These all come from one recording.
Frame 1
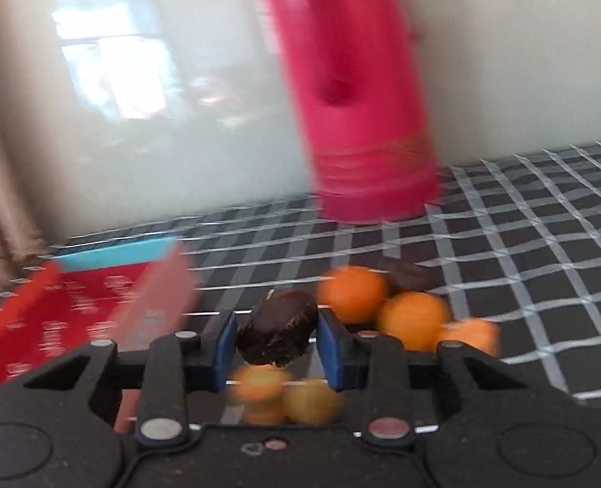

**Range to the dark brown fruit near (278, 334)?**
11.8 cm

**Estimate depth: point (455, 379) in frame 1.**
7.3 cm

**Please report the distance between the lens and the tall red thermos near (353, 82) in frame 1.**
33.4 cm

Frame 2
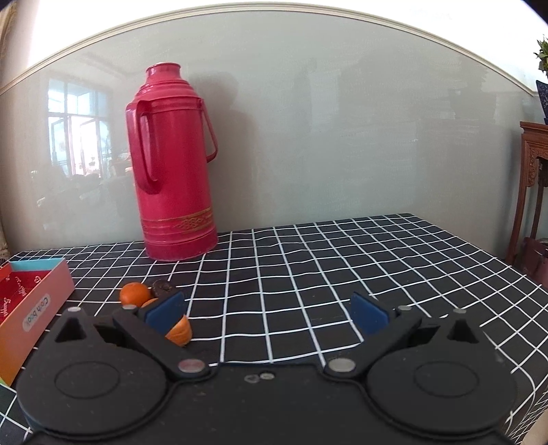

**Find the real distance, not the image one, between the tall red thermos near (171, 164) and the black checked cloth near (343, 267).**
32.3 cm

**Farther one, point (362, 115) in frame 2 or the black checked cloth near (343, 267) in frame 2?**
point (362, 115) in frame 2

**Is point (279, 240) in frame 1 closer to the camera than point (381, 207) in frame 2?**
yep

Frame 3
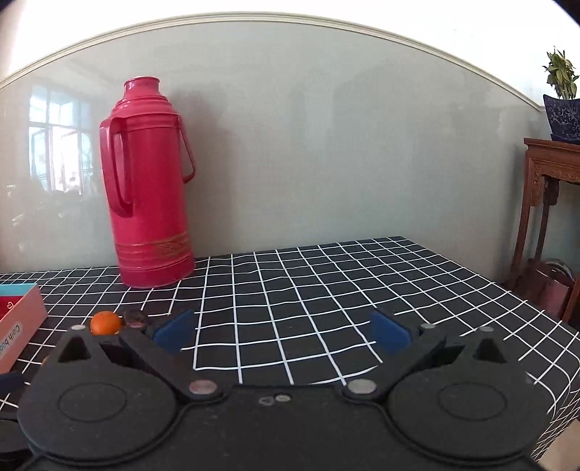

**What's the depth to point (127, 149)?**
34.3 cm

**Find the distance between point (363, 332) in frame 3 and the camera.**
29.8 cm

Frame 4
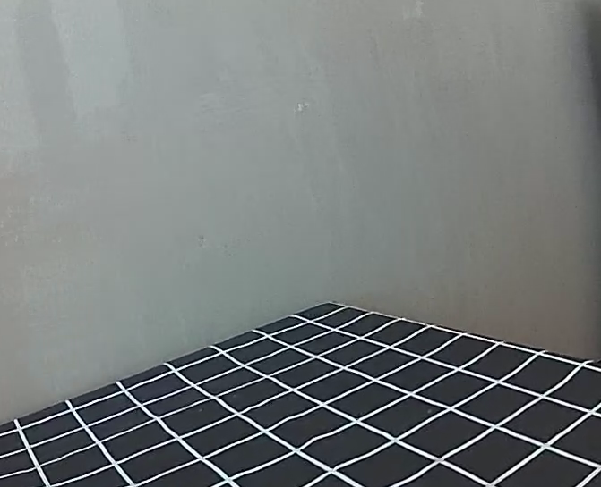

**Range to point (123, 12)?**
57.4 cm

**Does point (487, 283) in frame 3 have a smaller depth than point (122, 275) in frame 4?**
yep

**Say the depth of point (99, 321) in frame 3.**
25.9 cm

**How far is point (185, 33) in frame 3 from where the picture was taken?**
42.9 cm

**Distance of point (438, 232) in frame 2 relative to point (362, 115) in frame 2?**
32.8 cm

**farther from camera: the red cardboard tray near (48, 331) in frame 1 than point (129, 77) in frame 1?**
nope

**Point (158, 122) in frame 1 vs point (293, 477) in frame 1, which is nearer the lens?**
point (293, 477) in frame 1

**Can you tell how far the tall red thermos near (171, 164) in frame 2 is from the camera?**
39.3 cm

